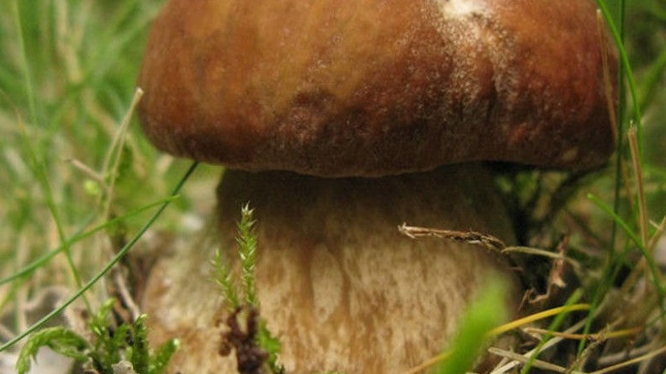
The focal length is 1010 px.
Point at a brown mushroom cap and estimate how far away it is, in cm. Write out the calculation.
Position in the image: (376, 53)
Edge pixels: (148, 46), (613, 59)
Span in pixels = sqrt((613 - 148)**2 + (59 - 46)**2) = 465 px
True span ~ 9.2 cm
Distance = focal length * true span / span in pixels = 1010 * 9.2 / 465 = 20.0 cm
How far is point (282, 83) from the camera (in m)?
0.190
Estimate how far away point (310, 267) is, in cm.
21.5
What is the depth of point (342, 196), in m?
0.219
